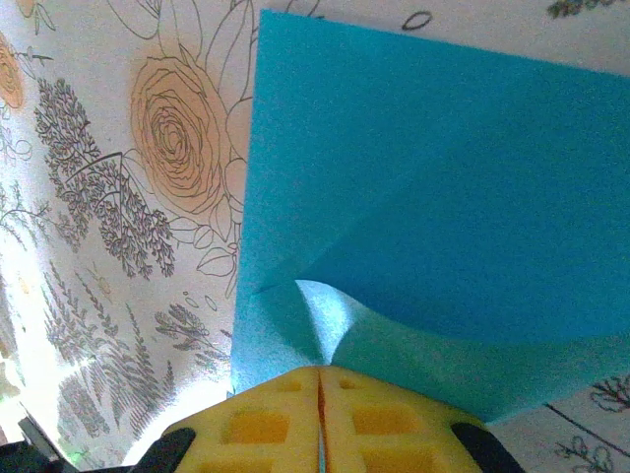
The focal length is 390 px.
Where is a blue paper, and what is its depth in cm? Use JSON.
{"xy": [423, 197], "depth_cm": 6.4}
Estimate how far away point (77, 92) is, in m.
0.119
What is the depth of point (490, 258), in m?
0.060
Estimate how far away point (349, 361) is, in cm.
8.5
